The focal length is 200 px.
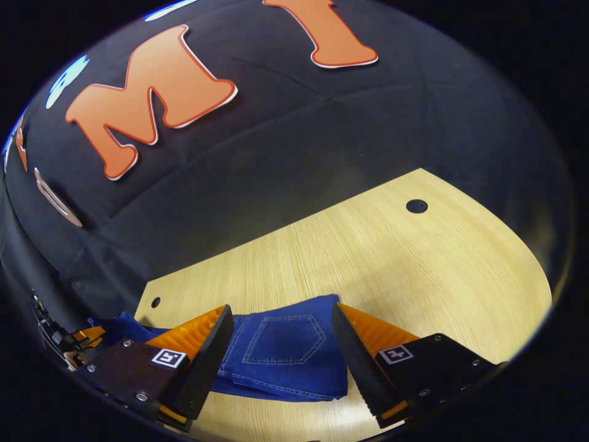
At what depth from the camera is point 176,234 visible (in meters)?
0.48

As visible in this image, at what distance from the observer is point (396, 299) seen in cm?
27.8

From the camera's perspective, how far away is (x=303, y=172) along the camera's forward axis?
0.43 metres

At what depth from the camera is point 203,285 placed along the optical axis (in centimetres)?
49.3

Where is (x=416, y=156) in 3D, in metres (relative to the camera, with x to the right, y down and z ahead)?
(0.348, -0.206, 0.447)

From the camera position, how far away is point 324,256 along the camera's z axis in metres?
0.43

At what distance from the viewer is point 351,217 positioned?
0.48 metres

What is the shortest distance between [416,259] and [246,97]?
18.30 inches

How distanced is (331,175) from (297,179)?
0.09 metres

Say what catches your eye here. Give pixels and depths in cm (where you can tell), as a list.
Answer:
- jeans (284, 356)
- table (404, 264): 32.3 cm

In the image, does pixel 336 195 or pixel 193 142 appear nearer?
pixel 193 142

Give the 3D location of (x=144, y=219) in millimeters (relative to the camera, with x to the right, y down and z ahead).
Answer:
(-401, -8, 416)

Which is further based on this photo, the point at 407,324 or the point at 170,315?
the point at 170,315

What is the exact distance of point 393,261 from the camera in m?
0.34

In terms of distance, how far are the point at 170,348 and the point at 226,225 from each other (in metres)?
0.45

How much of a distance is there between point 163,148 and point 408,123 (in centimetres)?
56.8

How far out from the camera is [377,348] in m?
0.08

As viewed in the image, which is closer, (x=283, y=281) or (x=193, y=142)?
(x=193, y=142)
